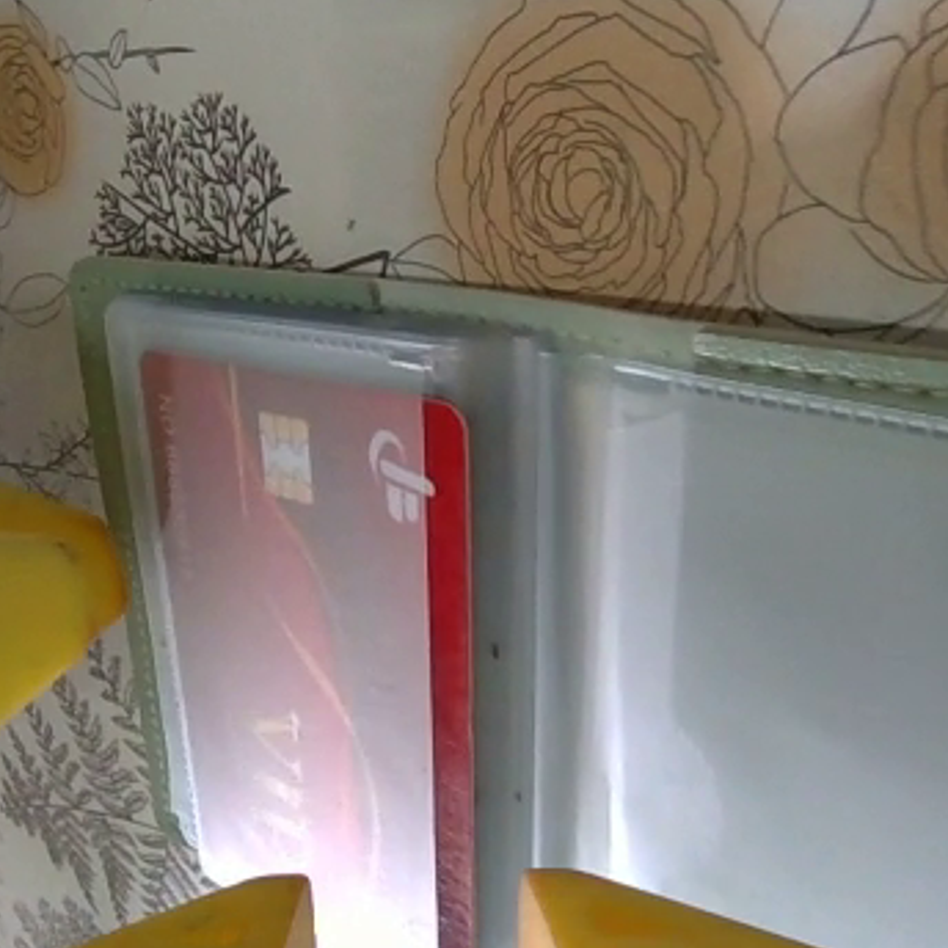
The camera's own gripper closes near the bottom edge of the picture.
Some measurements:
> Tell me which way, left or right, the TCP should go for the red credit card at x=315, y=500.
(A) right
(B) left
B
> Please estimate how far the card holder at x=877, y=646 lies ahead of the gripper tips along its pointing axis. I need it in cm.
1.3 centimeters
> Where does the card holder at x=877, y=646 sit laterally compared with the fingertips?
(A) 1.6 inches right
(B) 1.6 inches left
A
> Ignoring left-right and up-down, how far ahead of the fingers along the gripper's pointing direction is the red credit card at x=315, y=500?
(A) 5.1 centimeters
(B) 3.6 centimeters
A
